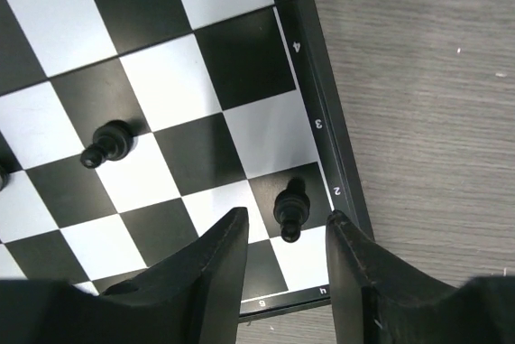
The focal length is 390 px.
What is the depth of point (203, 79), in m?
0.154
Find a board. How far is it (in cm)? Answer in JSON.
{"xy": [75, 38], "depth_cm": 14.9}
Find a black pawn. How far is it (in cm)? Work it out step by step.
Location: (109, 148)
Opposite edges: (84, 151), (131, 134)
Size in the image = sqrt((131 - 84)^2 + (151 - 134)^2) = 50 px
True size ≈ 2.0 cm
Distance from the camera = focal length * true size / size in the image = 390 * 2.0 / 50 = 15.6 cm
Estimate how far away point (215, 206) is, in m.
0.176
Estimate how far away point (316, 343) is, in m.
0.230
